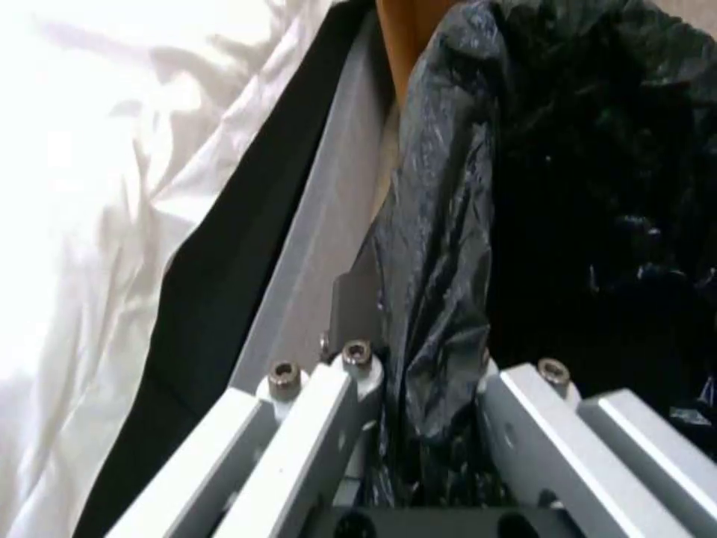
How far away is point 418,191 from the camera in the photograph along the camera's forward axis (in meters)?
0.106

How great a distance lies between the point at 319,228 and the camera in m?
0.595

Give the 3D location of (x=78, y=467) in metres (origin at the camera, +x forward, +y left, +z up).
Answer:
(0.232, 0.180, -0.097)

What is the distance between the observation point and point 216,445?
0.240ft

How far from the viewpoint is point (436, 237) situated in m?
0.102

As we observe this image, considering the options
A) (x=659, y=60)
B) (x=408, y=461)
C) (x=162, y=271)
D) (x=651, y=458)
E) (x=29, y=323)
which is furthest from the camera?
(x=162, y=271)

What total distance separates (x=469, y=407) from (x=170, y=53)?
33.8cm

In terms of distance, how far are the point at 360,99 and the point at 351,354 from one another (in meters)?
0.771

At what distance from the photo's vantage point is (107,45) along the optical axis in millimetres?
269

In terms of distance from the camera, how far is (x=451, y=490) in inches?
3.56

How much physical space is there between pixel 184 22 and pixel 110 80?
92mm

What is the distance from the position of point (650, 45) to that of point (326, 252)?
50.3 cm

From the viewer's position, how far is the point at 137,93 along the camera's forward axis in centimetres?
28.8

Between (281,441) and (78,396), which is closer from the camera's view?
(281,441)

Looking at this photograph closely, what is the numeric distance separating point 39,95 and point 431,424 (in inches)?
11.13

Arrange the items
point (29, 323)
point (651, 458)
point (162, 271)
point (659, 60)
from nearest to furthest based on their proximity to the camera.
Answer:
point (651, 458), point (659, 60), point (29, 323), point (162, 271)

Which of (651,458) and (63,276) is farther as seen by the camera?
(63,276)

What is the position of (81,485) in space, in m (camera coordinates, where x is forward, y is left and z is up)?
(0.234, 0.179, -0.107)

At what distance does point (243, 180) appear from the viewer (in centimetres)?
48.6

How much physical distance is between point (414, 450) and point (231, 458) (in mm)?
44

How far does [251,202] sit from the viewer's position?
500 mm

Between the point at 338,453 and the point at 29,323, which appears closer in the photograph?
the point at 338,453

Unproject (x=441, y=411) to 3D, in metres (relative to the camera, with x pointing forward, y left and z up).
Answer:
(0.091, -0.021, -0.027)
